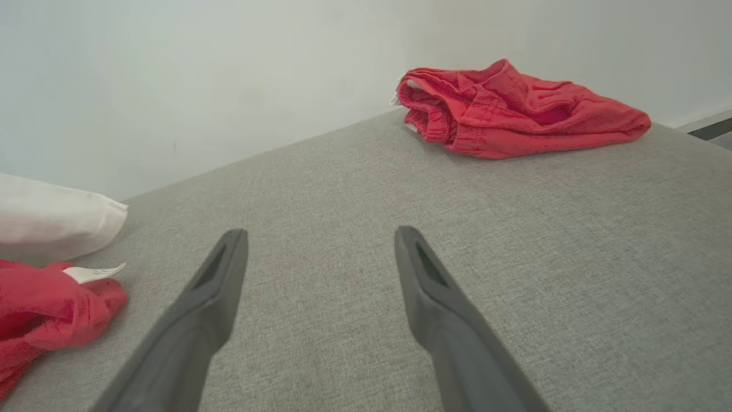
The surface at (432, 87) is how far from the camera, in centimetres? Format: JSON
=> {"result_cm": 32.9}
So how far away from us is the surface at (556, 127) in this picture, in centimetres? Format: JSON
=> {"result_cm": 28.9}
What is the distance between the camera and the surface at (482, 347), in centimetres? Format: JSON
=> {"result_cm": 7.1}
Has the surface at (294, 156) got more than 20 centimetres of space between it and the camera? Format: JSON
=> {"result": true}
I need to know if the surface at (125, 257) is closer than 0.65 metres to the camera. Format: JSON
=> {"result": true}
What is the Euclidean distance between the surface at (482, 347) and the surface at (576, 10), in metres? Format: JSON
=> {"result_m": 0.726}
